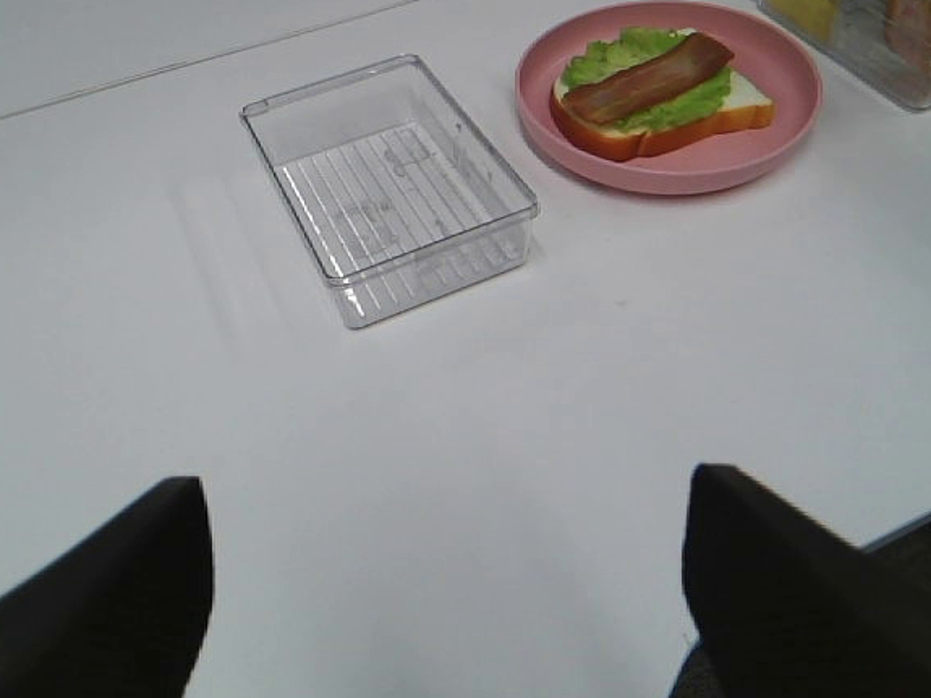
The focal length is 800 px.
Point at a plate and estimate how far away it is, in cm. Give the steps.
Position in the image: (771, 59)
Edges: (517, 97), (821, 97)
Size in the image = 821 - 517 = 304 px
Actual size ≈ 20.6 cm
Distance = focal length × actual size / size in the image = 800 × 20.6 / 304 = 54.2 cm
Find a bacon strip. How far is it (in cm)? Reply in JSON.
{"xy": [651, 83], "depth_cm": 55.9}
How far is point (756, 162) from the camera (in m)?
0.505
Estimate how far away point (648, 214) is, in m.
0.523
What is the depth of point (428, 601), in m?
0.364
